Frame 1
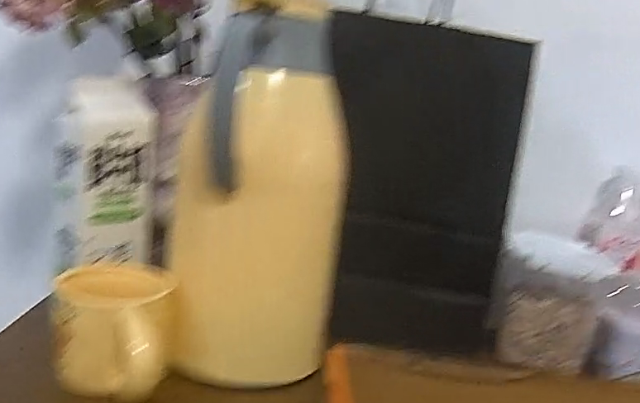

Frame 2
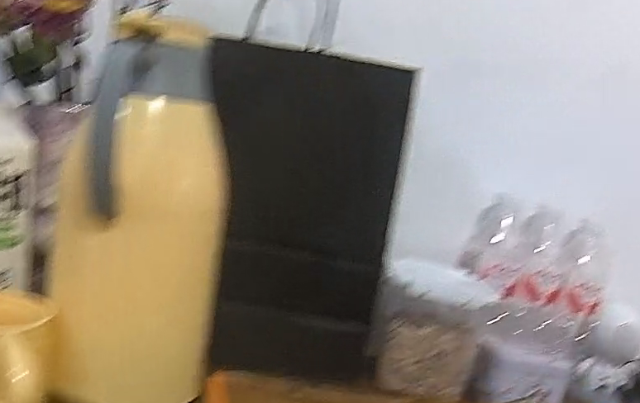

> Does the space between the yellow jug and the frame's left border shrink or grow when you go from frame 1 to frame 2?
shrink
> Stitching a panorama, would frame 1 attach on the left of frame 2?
yes
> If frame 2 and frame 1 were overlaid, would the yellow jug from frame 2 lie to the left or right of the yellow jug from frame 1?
left
